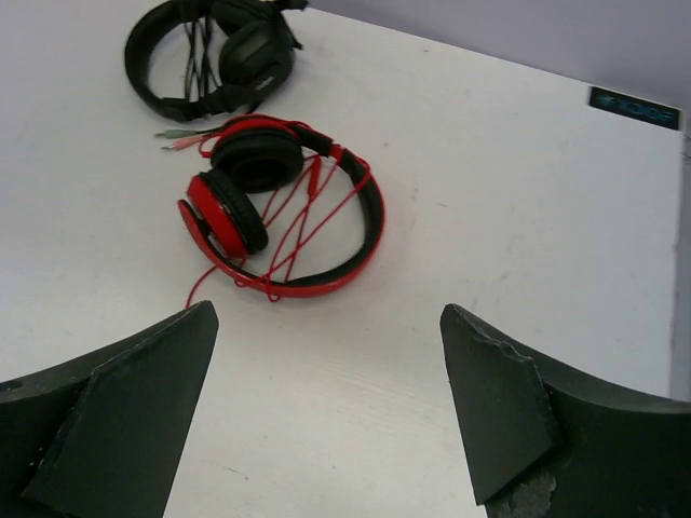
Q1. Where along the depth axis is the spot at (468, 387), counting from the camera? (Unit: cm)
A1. 12.0 cm.

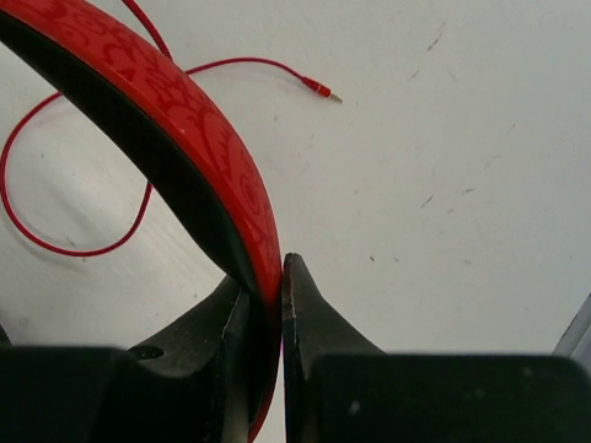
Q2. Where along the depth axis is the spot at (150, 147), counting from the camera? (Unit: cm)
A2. 9.5 cm.

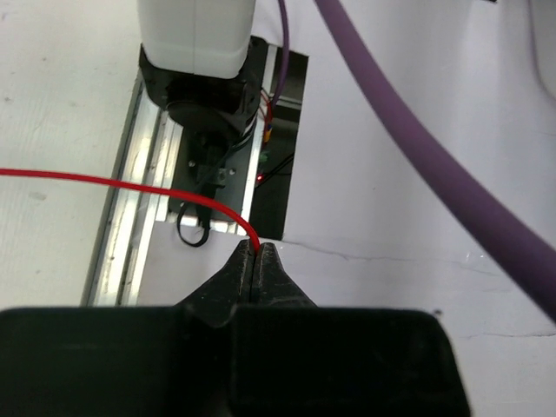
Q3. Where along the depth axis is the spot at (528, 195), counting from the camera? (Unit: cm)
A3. 41.3 cm.

